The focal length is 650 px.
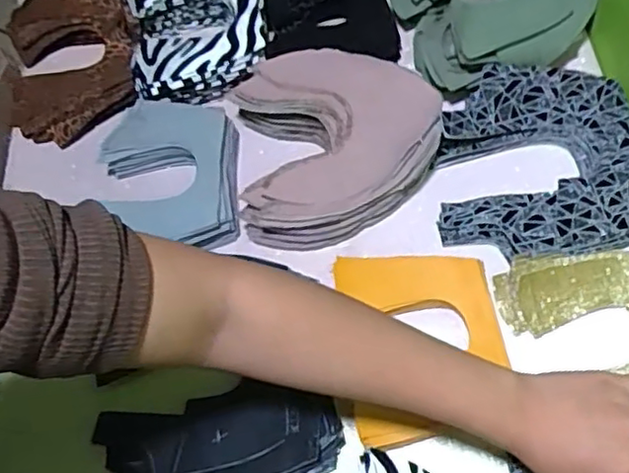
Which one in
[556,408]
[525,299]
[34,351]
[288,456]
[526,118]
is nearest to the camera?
[34,351]

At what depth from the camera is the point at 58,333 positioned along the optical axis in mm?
287

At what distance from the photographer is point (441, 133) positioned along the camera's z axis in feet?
1.92

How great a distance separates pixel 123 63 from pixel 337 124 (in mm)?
233

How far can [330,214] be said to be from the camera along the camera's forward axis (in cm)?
55.8

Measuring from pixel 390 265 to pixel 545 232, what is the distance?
0.14 m

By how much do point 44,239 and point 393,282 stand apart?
33.4 cm

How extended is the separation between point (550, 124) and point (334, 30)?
24.7cm

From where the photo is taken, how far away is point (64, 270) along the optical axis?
284mm

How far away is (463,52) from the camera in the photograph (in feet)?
1.96

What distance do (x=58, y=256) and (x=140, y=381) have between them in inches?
11.36

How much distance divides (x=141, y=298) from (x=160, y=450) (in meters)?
0.25

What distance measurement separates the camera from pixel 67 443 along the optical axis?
525 mm

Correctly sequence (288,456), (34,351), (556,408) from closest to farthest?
(34,351)
(556,408)
(288,456)

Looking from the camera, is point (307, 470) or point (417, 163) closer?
point (307, 470)

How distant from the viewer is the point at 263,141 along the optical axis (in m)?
0.67

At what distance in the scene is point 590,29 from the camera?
0.66m

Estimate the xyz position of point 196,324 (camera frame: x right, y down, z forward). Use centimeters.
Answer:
(-6.2, 4.6, 34.4)

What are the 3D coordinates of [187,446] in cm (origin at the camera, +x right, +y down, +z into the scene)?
(-9.9, 16.4, 50.9)

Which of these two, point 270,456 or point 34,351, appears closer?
point 34,351

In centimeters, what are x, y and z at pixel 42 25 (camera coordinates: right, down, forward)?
(-28.6, -22.3, 70.1)

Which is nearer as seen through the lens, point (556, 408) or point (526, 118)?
point (556, 408)

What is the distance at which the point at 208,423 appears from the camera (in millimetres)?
512
